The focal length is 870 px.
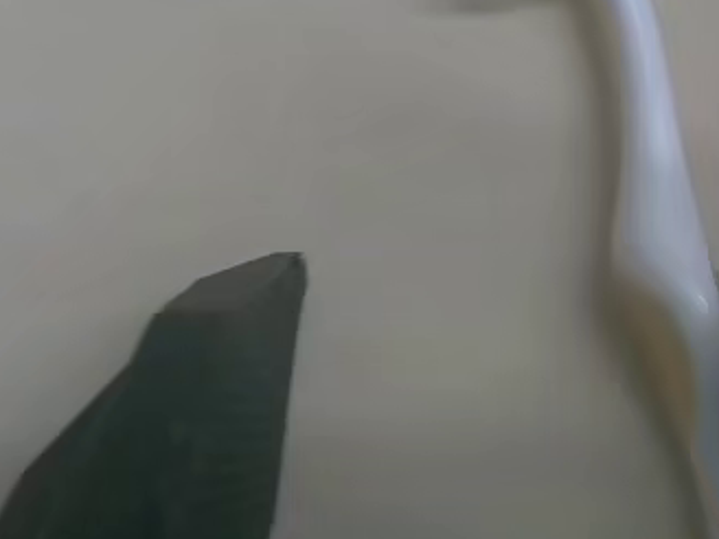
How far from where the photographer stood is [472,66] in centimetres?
11.8

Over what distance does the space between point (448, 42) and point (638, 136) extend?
0.029 meters

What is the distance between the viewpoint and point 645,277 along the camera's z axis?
10.5 centimetres

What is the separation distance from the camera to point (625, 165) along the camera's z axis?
0.362ft

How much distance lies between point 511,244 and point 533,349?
0.047ft

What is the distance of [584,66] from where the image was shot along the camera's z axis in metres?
0.117

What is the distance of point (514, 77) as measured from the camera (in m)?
0.117

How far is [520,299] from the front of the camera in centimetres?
11.3

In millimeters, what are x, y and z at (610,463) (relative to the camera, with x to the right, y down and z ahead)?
(32, 25, 108)

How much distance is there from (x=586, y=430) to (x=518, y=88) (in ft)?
0.154

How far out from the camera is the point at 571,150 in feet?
0.379

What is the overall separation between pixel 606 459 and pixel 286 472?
40mm

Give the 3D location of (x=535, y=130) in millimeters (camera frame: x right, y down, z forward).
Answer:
(24, -19, 116)

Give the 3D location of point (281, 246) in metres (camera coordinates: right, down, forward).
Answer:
(-0.010, -0.003, 0.115)

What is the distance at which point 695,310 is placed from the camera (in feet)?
0.329

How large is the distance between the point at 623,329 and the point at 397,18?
5.3 cm

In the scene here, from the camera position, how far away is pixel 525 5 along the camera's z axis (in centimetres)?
11.9
